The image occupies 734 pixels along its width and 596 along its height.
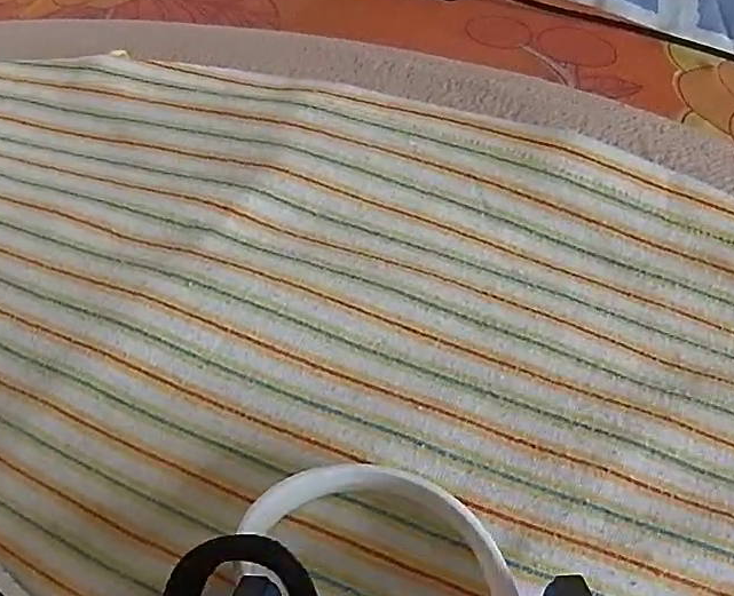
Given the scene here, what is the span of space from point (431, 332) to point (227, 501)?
0.201ft

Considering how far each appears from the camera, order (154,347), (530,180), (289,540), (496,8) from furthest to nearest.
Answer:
(496,8), (530,180), (154,347), (289,540)

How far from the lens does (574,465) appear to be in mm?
143

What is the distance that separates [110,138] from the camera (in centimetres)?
21.7

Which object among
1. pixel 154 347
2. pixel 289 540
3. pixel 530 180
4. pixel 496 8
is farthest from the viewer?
pixel 496 8

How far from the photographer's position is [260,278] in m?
0.177

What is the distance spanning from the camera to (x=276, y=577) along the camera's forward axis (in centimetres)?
12.7

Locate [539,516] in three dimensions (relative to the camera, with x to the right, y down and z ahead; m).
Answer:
(0.035, 0.044, 0.136)

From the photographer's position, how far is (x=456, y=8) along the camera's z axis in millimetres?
299

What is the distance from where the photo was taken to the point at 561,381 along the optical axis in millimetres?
156

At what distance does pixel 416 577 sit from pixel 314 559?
0.069 feet

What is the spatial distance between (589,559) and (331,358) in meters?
0.073

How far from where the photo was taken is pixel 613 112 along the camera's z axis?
213 mm

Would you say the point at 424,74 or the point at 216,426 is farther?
the point at 424,74

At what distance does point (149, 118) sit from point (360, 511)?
0.150 meters

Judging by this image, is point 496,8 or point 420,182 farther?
point 496,8

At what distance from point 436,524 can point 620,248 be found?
0.294ft

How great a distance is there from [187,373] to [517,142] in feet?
0.362

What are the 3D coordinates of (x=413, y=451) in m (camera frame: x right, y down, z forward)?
(0.010, 0.033, 0.147)

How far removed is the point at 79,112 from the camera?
0.228 m

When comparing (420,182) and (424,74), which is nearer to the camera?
(420,182)

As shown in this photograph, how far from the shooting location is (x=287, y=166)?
20.0cm

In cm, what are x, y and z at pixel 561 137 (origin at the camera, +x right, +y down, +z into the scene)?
(5.5, -4.7, 19.3)
